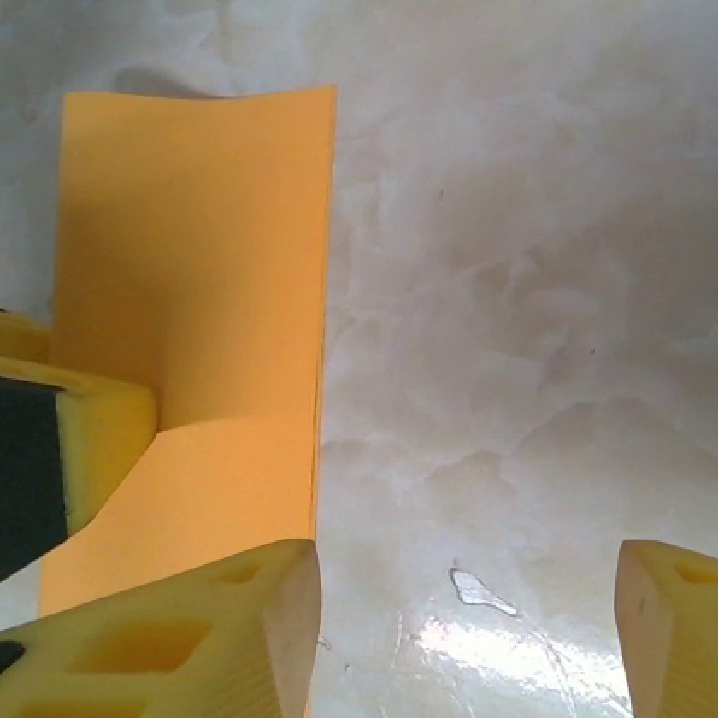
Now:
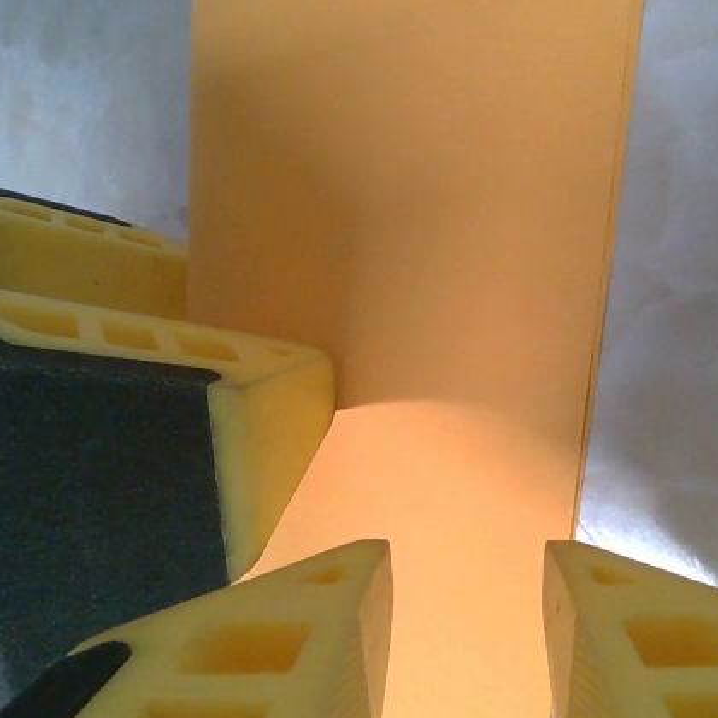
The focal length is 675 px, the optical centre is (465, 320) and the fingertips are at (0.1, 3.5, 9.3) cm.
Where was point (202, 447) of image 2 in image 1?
[51, 435]
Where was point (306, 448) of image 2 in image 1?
[132, 452]
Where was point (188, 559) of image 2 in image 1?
[38, 515]
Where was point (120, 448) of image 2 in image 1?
out of view
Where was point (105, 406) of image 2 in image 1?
out of view
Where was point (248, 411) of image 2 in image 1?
[85, 413]
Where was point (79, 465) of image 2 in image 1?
out of view
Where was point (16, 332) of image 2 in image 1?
out of view
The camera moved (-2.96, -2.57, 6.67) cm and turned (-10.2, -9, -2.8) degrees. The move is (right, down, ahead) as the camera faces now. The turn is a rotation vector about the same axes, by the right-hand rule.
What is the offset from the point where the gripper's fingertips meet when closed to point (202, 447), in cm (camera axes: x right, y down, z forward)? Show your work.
In image 1: (51, 435)
Lens distortion: small
With the camera's turn undone = (51, 435) rotated by (10.2, 9, 2.8) degrees = (187, 293)
Shift in y = 293 - 447 = -154 px
Pixels from centre = 293 - 320 = -27 px
Depth = (focal length * move down - pixels from centre * move ahead) / shift = (675 * (-2.57) - (-27) * 6.67) / (-154) = (-1734.75 - (-180.09)) / (-154) = -1554.66 / (-154) = 10.1 cm
Right of the camera = (x - centre x) * depth / focal length = (202 - 465) * 10.1 / 675 = -3.9 cm
Down from the camera = (y - centre y) * depth / focal length = (447 - 320) * 10.1 / 675 = 1.9 cm
Offset = (right, down, depth) - fingertips = (-3.9, 1.9, 10.1) - (0.1, 3.5, 9.3) = (-4.0, -1.6, 0.8) cm
Is that point where the fingertips would close? maybe
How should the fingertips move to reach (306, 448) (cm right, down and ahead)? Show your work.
In image 1: (132, 452)
Lens distortion: small
With the camera's turn undone = (132, 452) rotated by (10.2, 9, 2.8) degrees = (257, 313)
Shift in y = 313 - 448 = -135 px
Pixels from centre = 313 - 320 = -7 px
Depth = (focal length * move down - pixels from centre * move ahead) / shift = (675 * (-2.57) - (-7) * 6.67) / (-135) = (-1734.75 - (-46.69)) / (-135) = -1688.06 / (-135) = 12.5 cm
Right of the camera = (x - centre x) * depth / focal length = (306 - 465) * 12.5 / 675 = -2.9 cm
Down from the camera = (y - centre y) * depth / focal length = (448 - 320) * 12.5 / 675 = 2.4 cm
Offset = (right, down, depth) - fingertips = (-2.9, 2.4, 12.5) - (0.1, 3.5, 9.3) = (-3.0, -1.1, 3.2) cm
Is that point where the fingertips would close? no
